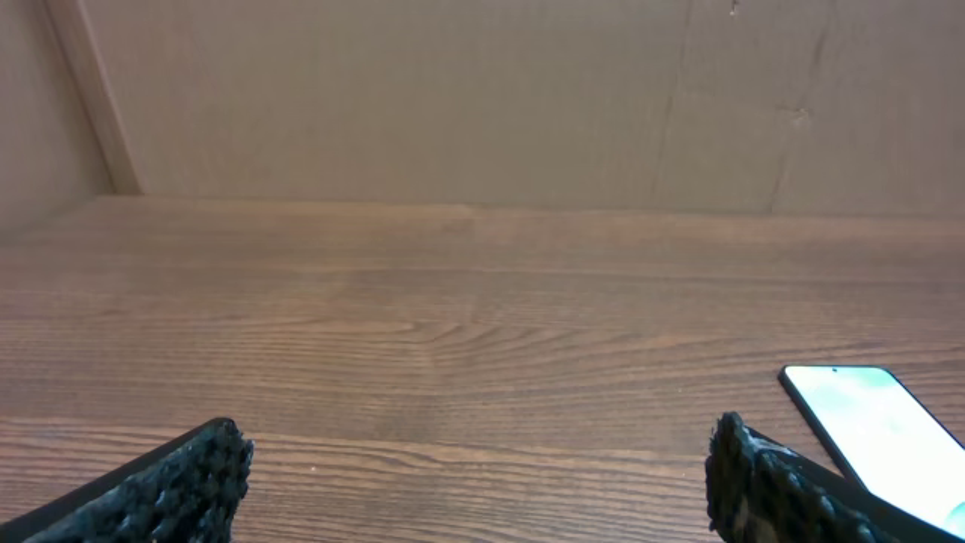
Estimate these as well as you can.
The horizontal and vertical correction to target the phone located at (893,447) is 9.6 inches to the right and 5.8 inches down.
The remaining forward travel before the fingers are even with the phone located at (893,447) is 5.6 inches.
